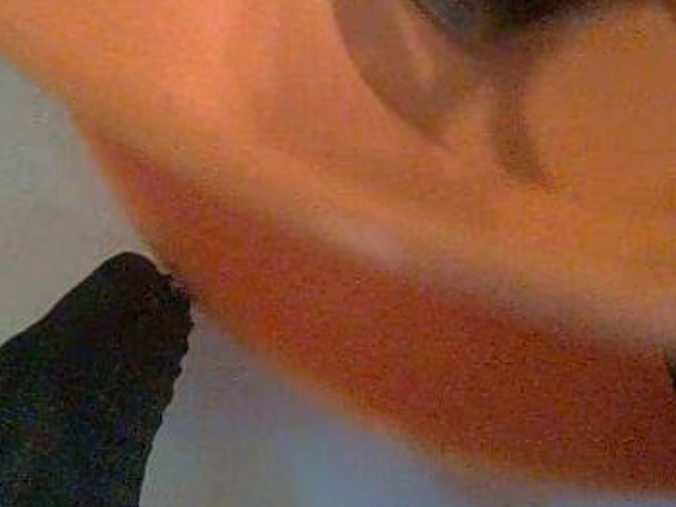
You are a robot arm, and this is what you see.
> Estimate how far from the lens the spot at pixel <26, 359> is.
7.5 cm
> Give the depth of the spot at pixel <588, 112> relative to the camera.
11.8 cm
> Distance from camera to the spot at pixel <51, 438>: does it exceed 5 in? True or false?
false
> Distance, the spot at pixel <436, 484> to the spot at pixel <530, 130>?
5.5 cm
